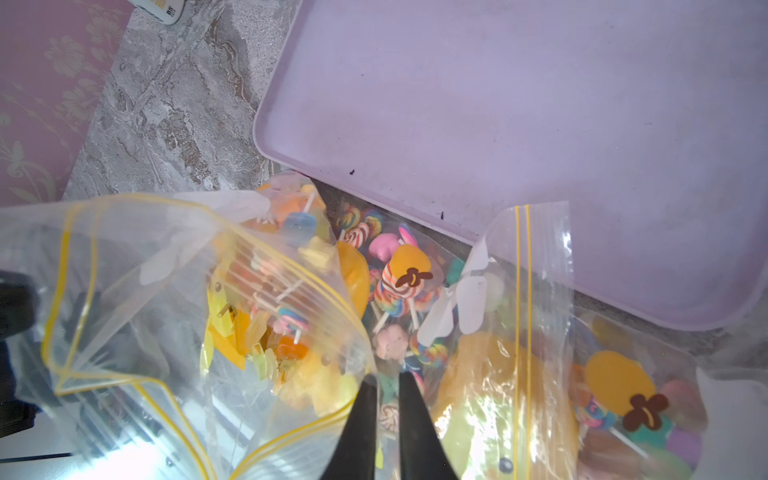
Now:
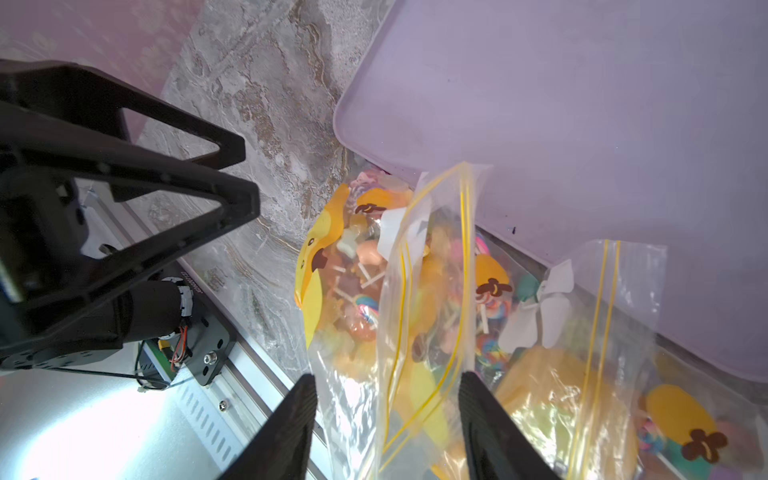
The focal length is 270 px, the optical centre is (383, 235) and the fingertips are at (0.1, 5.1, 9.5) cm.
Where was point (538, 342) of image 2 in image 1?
[455, 328]
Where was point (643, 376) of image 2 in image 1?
[568, 348]
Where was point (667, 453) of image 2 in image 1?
[619, 426]
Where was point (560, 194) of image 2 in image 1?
[480, 170]
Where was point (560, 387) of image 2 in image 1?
[493, 374]
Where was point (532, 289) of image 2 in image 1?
[458, 272]
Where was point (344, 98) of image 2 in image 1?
[261, 109]
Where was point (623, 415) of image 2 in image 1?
[557, 395]
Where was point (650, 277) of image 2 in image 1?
[560, 234]
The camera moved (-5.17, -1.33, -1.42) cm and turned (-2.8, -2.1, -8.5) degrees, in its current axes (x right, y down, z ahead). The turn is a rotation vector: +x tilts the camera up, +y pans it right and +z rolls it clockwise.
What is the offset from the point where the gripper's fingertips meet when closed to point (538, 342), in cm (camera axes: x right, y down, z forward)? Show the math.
Match in image 1: (455, 328)
Lens distortion: small
Corrected for the turn = (455, 328) rotated by (2.8, 2.1, 8.5) degrees = (451, 325)
Shift in x = 451 - 538 = -87 px
Pixels from centre = 451 - 383 = 68 px
Depth = (focal length * move right - pixels from centre * move ahead) / shift = (270 * (-5.17) - 68 * (-1.42)) / (-87) = (-1395.9 - (-96.56)) / (-87) = -1299.34 / (-87) = 14.9 cm
Right of the camera: about 8.6 cm
Down from the camera: about 5.5 cm
Offset = (right, down, depth) - fingertips = (8.6, 5.5, 14.9) - (0.1, 5.1, 9.5) = (8.5, 0.4, 5.4) cm
Between the fingers? no
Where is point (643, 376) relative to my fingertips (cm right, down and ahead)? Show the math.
Match in image 1: (568, 348)
Lens distortion: small
Corrected for the turn = (568, 348) rotated by (2.8, 2.1, 8.5) degrees = (561, 362)
Shift in x = 561 - 643 = -82 px
Pixels from centre = 561 - 383 = 178 px
Depth = (focal length * move right - pixels from centre * move ahead) / shift = (270 * (-5.17) - 178 * (-1.42)) / (-82) = (-1395.9 - (-252.76)) / (-82) = -1143.14 / (-82) = 13.9 cm
Right of the camera: about 13.4 cm
Down from the camera: about 6.9 cm
Offset = (right, down, depth) - fingertips = (13.4, 6.9, 13.9) - (0.1, 5.1, 9.5) = (13.3, 1.8, 4.4) cm
Between the fingers? no
